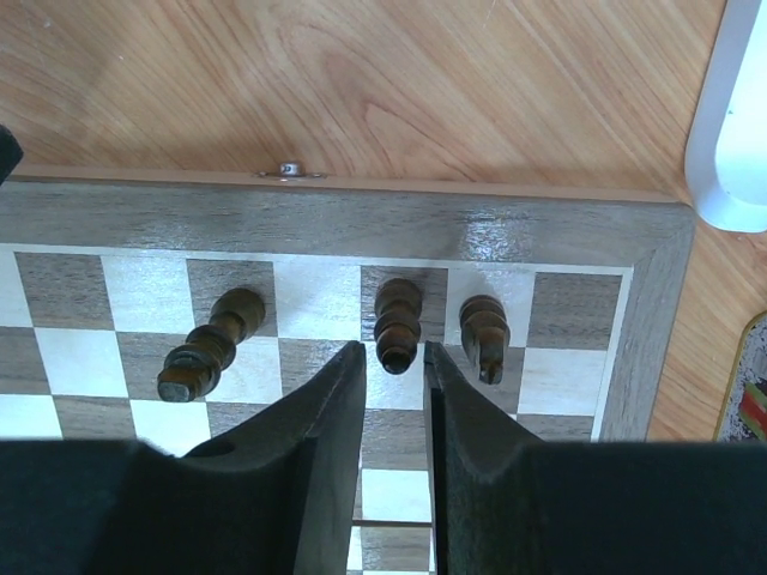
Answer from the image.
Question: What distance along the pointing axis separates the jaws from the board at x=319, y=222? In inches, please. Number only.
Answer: 1.9

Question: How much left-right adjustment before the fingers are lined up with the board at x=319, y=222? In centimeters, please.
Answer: left 2.7

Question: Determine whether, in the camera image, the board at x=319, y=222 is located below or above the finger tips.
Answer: above

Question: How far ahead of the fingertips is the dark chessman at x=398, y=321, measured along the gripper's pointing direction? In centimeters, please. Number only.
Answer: 1.4

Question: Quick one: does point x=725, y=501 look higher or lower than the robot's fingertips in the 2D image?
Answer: lower

